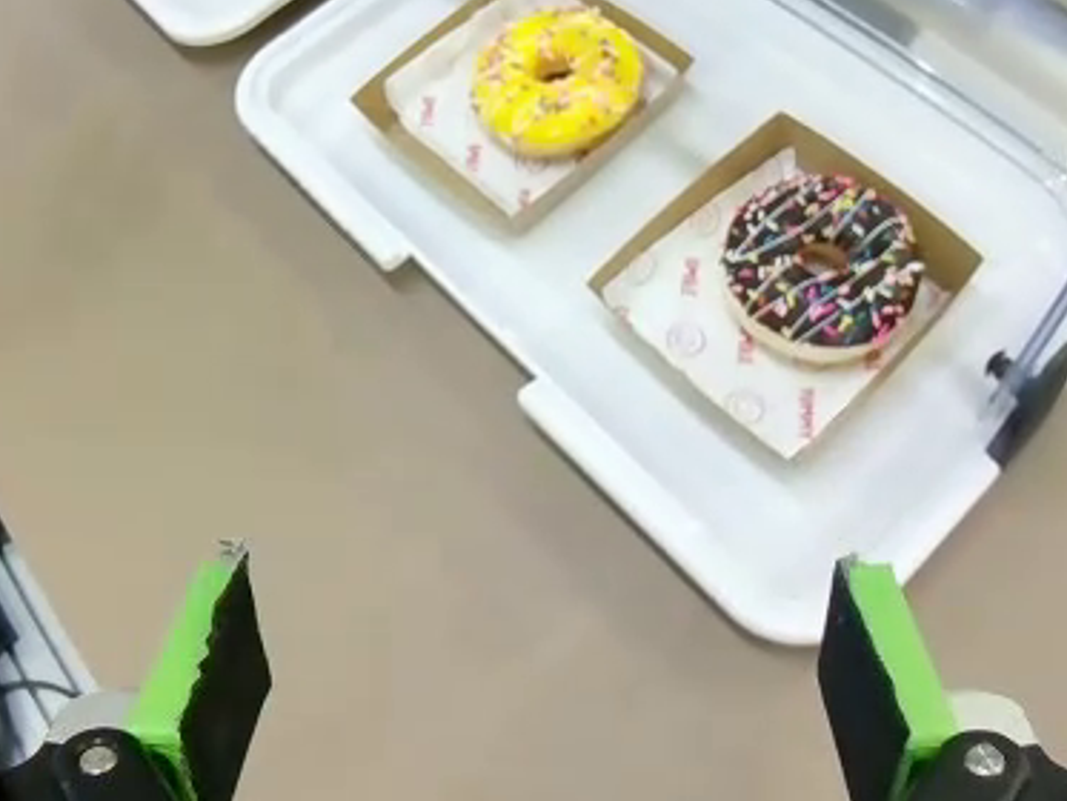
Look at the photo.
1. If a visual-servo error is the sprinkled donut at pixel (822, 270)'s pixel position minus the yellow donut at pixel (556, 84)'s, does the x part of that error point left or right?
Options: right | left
right
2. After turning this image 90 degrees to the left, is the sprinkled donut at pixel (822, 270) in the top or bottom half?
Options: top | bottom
top
